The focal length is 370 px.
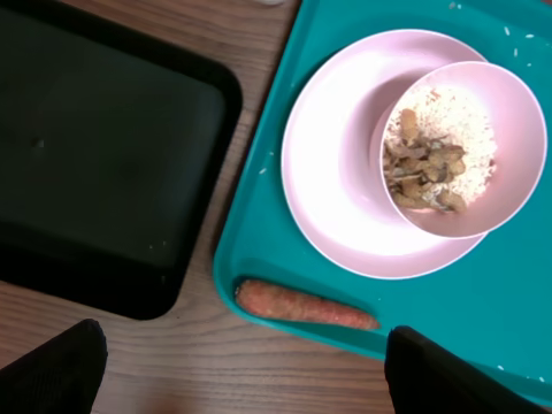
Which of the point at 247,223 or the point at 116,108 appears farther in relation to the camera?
the point at 247,223

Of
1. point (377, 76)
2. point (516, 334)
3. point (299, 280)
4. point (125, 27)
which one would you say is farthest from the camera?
point (516, 334)

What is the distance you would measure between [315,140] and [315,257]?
95mm

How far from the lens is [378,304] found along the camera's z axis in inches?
13.02

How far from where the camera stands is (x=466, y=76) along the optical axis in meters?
0.277

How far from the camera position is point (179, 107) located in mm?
275

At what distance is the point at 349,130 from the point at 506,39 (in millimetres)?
145

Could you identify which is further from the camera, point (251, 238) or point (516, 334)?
point (516, 334)

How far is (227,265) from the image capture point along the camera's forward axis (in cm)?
30.0

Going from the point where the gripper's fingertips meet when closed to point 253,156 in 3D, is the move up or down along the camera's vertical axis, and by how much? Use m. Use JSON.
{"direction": "up", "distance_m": 0.072}

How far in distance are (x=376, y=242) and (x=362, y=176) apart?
2.22 inches

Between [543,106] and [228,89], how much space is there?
0.851ft

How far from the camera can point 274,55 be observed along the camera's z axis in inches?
11.14

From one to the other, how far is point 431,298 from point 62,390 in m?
0.324

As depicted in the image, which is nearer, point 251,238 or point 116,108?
point 116,108

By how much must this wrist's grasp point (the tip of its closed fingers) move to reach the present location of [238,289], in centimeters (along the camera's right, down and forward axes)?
(-2.1, 3.0, 19.6)

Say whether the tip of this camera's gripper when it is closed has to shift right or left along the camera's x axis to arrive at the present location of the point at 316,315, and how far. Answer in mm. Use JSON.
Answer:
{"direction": "right", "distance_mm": 40}

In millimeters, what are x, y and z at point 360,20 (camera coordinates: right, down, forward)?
(63, -142, 288)

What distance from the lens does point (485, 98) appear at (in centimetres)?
28.9

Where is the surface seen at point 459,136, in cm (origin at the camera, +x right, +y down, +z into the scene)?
(14.1, -5.5, 29.9)

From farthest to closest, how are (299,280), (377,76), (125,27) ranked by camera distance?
(299,280) → (377,76) → (125,27)

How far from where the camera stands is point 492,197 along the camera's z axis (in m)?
0.296

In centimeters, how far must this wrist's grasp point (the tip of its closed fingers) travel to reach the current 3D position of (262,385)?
26.6

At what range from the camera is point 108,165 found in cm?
27.4

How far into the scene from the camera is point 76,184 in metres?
0.272

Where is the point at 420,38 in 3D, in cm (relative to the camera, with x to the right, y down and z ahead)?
(10.5, -12.3, 28.1)

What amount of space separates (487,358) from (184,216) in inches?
12.01
